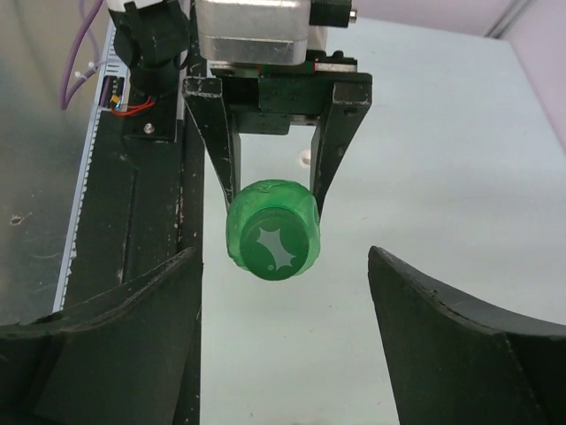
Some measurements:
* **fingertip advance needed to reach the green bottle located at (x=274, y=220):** 0.008 m
